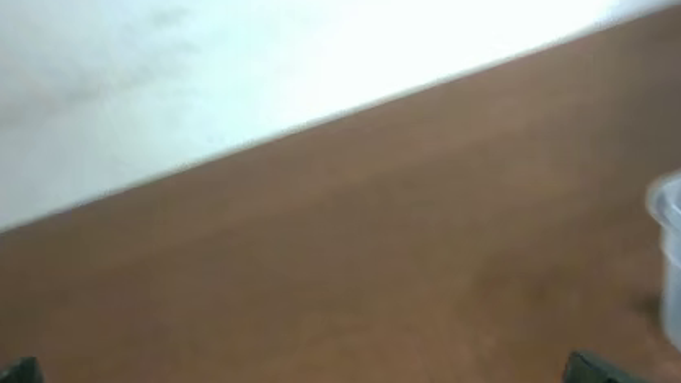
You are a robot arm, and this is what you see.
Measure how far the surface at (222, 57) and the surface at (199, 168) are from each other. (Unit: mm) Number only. 133
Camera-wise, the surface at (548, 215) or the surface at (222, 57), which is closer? surface at (548, 215)
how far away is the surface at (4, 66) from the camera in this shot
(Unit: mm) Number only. 521
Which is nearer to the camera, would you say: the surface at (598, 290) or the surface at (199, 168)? surface at (598, 290)
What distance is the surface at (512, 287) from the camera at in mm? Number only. 370
